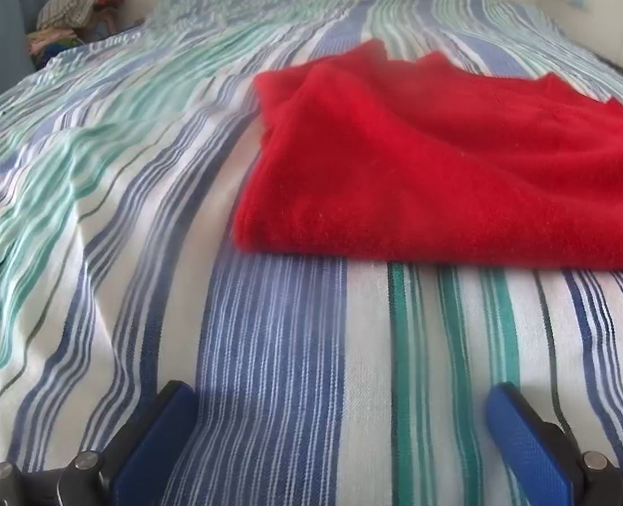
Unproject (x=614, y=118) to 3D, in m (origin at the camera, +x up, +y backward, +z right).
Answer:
(0.135, -0.212, 0.272)

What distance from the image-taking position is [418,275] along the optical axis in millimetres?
109

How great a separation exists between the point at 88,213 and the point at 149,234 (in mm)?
47

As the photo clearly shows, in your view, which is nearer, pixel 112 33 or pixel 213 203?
pixel 213 203

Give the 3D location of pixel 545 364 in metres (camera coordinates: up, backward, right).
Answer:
(-0.032, -0.082, 0.069)

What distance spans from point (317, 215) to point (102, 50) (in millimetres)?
1027

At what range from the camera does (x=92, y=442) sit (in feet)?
0.231

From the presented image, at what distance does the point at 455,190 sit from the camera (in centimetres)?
12.3

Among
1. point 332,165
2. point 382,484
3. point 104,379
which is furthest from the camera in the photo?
point 332,165

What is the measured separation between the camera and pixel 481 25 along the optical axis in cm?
76.7

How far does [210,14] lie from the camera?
92.8 cm

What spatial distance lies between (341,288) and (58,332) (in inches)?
3.94

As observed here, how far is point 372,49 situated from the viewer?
248mm

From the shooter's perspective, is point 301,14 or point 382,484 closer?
point 382,484

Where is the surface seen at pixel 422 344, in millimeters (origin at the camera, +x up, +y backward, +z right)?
(-25, -91, 31)

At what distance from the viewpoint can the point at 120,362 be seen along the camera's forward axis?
0.294 feet

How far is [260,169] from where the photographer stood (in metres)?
0.135

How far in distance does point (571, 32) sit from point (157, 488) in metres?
2.138

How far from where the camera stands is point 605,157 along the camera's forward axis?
136 millimetres

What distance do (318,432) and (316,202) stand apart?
0.262 feet

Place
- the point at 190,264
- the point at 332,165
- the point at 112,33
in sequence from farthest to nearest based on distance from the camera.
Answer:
1. the point at 112,33
2. the point at 332,165
3. the point at 190,264

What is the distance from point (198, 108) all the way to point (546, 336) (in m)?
0.244

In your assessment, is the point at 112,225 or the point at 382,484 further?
the point at 112,225
